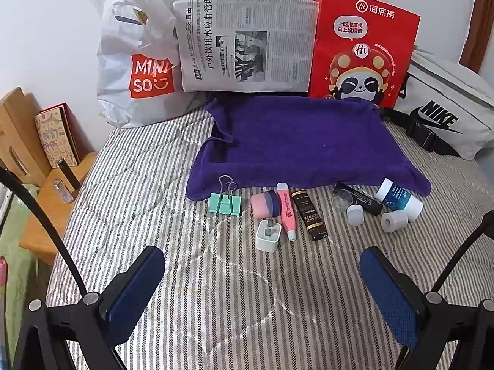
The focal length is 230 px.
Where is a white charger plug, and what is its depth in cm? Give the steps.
Position in the image: (269, 235)
Opposite edges: (264, 251), (272, 218)
Apparent size = √((272 − 264)² + (251 − 218)²) = 34 px
Actual size ≈ 4.0 cm
Distance from the camera = focal length × actual size ÷ apparent size = 230 × 4.0 ÷ 34 = 27.1 cm
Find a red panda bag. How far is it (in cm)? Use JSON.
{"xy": [362, 47], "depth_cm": 38.7}
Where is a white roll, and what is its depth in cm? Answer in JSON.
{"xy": [394, 221], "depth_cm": 27.5}
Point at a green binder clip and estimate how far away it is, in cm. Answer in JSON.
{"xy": [225, 203], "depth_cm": 30.2}
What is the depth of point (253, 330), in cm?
20.8
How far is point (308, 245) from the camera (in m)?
0.278
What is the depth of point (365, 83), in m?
0.441
